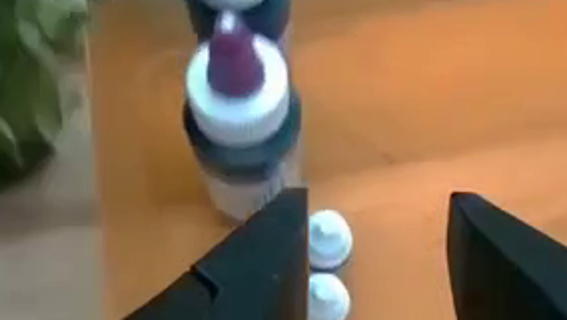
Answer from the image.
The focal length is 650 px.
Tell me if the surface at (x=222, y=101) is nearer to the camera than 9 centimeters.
No

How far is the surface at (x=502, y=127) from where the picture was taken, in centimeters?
~26.7 centimeters

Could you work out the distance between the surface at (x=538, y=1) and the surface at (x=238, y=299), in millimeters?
~268 millimeters

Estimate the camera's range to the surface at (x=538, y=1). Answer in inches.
~11.4 inches

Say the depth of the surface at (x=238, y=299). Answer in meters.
~0.070 meters

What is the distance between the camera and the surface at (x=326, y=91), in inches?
~10.8 inches

